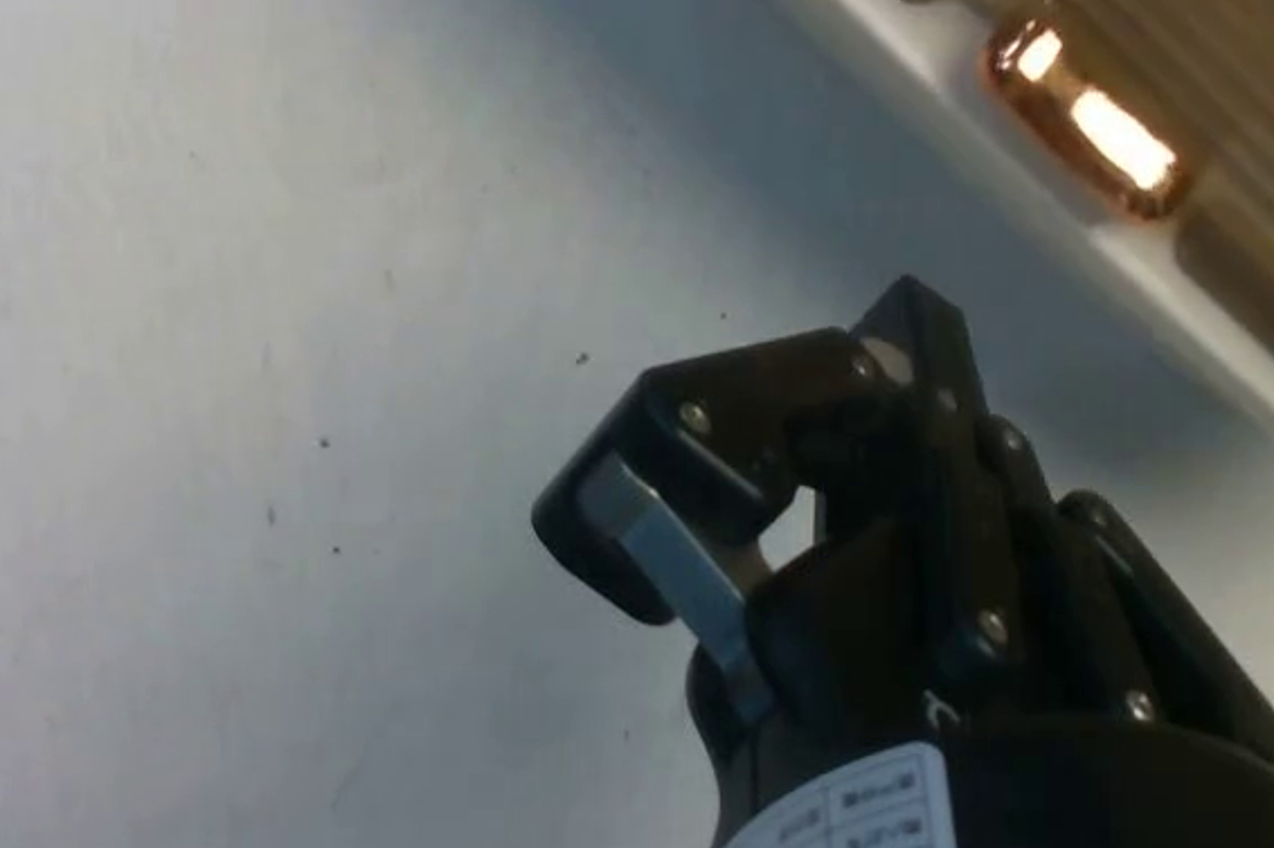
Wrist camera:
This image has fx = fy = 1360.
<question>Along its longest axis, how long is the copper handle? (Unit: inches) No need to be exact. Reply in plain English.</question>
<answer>The length of the copper handle is about 2 inches.</answer>
